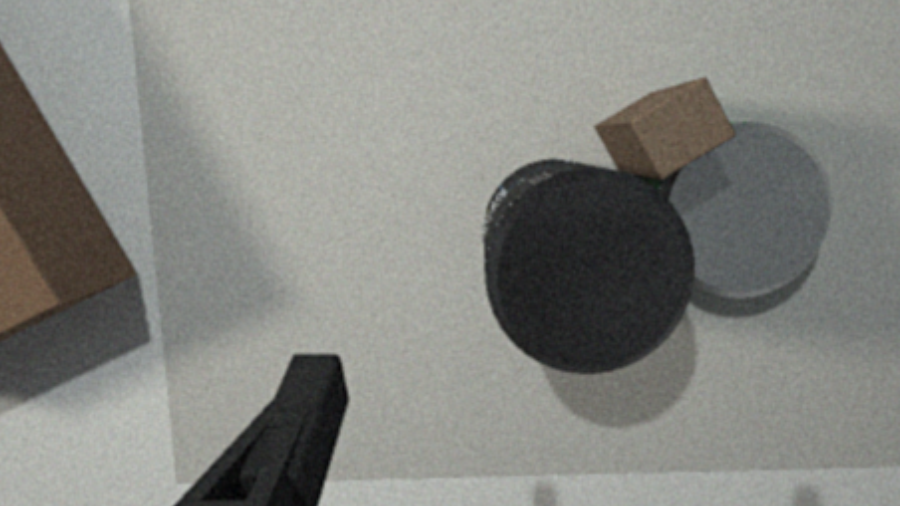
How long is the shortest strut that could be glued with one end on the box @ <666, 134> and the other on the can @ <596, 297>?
0.3 inches
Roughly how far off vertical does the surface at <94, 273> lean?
0°
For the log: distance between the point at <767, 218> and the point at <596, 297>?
4.8 inches
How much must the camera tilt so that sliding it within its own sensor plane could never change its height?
11°
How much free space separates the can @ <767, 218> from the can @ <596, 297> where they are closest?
0.4 inches
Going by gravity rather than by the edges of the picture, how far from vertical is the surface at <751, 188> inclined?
90°
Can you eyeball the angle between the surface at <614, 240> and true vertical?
90°
